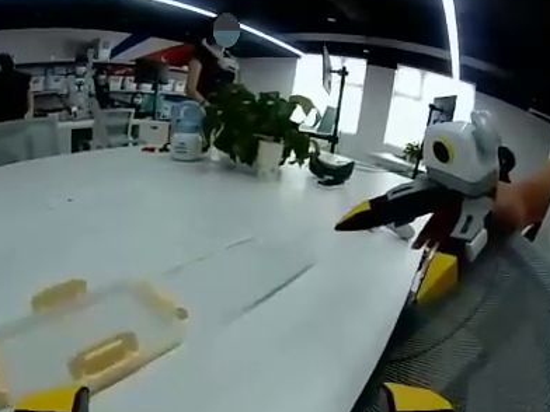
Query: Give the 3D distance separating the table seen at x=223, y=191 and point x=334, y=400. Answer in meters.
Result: 0.570 m
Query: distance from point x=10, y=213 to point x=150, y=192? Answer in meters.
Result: 0.313 m
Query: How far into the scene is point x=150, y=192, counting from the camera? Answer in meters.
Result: 0.614 m
